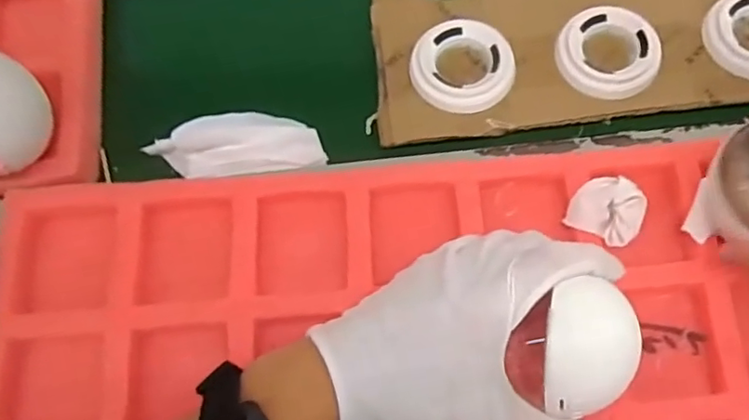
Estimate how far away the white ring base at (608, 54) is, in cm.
40.7
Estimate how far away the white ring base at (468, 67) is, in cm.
40.6
